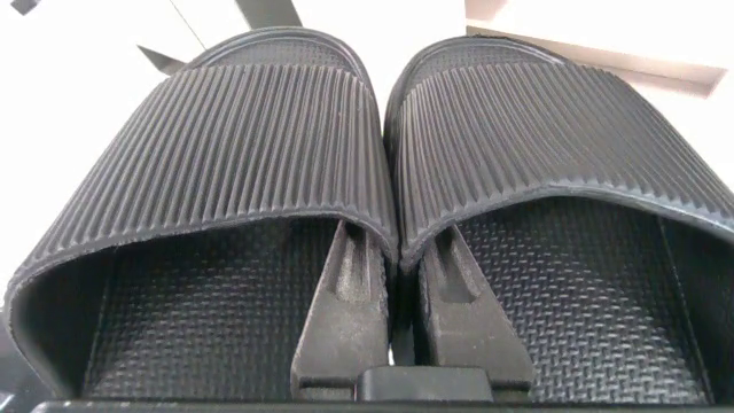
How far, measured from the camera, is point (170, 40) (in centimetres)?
74.1

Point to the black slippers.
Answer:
(493,126)
